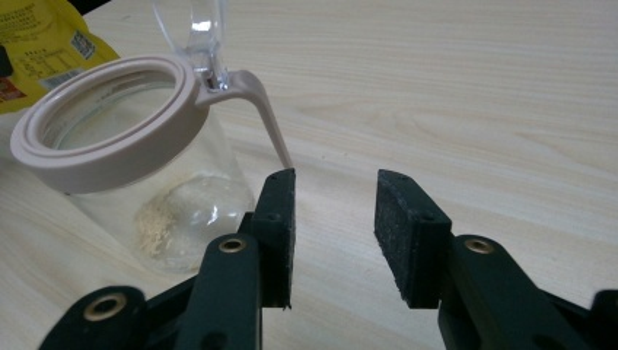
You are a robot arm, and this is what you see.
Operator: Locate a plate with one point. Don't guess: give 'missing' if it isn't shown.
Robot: missing
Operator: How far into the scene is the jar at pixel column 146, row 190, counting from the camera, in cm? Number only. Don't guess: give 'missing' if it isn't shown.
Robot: 14
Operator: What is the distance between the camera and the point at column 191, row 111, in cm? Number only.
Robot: 13
